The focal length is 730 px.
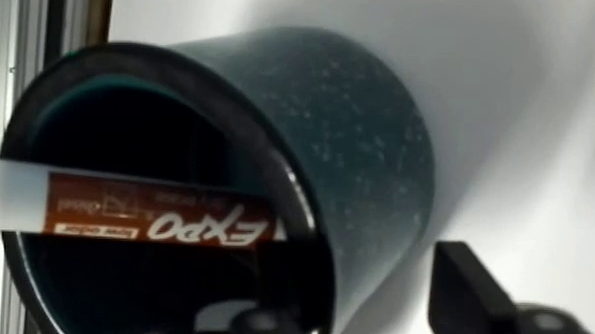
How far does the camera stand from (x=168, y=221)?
0.639ft

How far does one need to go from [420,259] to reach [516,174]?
4.3 centimetres

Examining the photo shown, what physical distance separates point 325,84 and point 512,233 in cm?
8.0

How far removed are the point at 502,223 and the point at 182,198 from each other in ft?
0.33

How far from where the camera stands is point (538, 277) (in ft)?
0.76

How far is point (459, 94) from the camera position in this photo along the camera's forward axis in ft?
0.75

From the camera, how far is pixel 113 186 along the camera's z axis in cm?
18.8

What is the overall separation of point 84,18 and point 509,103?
0.508ft

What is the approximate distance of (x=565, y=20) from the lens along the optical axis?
210mm

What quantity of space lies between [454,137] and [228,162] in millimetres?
77

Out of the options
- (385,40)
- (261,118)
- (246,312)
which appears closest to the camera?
(246,312)

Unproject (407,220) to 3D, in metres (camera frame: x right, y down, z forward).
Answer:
(0.031, 0.016, 0.217)

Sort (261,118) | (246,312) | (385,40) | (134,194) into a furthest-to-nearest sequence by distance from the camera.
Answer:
(385,40), (134,194), (261,118), (246,312)

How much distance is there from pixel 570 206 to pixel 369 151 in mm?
68

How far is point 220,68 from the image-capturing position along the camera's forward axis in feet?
0.54

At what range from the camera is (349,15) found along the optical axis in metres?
0.24

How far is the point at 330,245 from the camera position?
161 mm

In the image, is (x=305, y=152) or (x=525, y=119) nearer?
(x=305, y=152)

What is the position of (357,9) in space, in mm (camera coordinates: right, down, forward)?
(18, -49, 236)

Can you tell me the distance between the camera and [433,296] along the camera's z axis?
175mm

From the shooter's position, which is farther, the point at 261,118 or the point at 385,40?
the point at 385,40

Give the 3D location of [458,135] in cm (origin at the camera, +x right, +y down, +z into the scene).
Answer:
(4.9, -0.9, 23.1)

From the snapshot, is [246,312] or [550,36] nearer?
[246,312]
